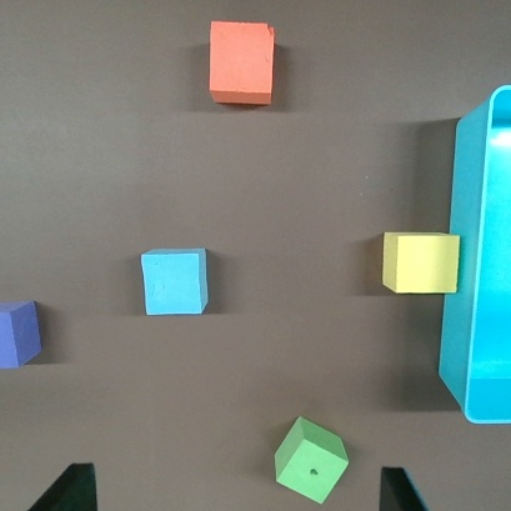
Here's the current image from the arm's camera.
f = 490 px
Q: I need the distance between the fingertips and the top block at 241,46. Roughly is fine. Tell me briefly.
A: 415 mm.
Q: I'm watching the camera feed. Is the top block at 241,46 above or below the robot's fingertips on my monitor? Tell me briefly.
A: The top block at 241,46 appears above the robot's fingertips in the picture.
